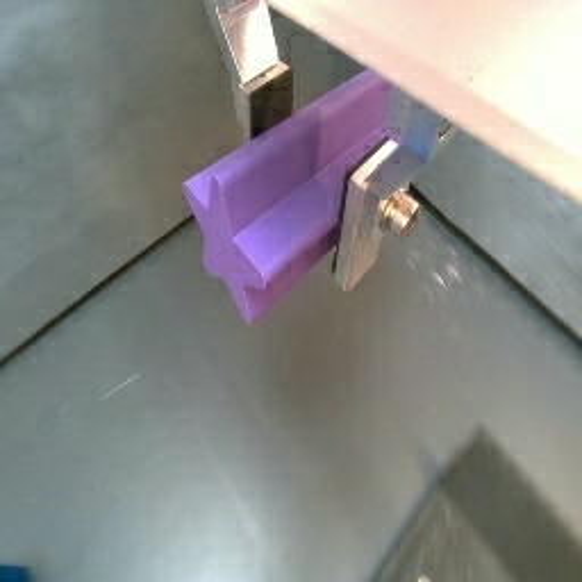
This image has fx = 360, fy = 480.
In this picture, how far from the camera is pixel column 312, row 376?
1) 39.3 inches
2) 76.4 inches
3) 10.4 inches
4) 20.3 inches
3
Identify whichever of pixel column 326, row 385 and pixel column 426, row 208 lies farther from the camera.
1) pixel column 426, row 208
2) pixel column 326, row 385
1
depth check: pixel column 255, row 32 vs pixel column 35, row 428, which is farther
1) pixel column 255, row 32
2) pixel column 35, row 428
2
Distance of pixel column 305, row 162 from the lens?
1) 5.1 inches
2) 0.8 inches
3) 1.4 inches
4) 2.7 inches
1
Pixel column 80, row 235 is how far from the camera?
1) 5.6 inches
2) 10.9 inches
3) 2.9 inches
2
